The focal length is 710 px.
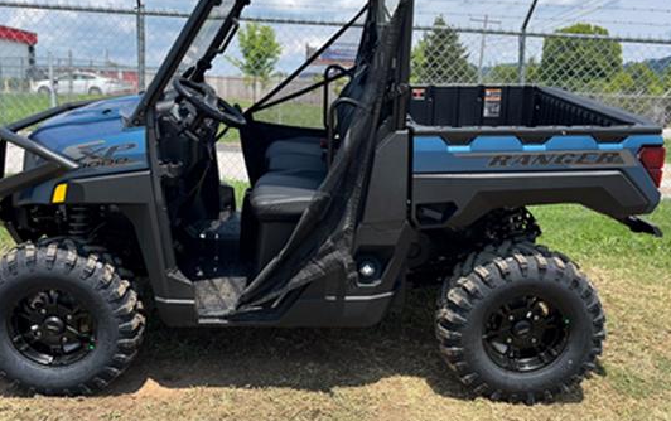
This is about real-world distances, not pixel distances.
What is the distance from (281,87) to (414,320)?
163 cm

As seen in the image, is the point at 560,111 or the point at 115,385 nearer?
the point at 115,385

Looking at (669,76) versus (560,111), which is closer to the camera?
(560,111)

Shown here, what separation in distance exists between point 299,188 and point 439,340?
3.21ft

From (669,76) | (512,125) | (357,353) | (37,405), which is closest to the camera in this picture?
(37,405)

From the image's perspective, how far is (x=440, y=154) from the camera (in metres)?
3.14

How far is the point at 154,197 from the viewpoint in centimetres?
313

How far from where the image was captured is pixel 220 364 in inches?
144

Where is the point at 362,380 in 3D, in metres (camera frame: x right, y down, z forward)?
(0.14, 0.85, 3.56)

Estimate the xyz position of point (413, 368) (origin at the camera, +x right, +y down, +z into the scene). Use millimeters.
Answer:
(404, 825, 3709)

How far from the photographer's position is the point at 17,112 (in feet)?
54.6

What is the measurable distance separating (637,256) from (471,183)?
121 inches

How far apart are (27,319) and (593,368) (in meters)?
2.73

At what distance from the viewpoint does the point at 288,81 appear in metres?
4.37

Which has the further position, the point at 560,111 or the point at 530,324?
the point at 560,111

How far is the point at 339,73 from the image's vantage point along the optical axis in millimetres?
4054

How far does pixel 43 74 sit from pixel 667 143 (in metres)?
13.9

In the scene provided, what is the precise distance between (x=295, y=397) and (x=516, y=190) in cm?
139

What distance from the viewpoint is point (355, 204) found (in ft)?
10.3

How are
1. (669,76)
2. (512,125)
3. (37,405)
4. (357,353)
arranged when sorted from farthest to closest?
(669,76) → (512,125) → (357,353) → (37,405)

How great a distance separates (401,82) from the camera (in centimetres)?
307

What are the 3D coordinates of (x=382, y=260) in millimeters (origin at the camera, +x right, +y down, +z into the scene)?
(219, 231, 3306)

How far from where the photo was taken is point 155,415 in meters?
3.13
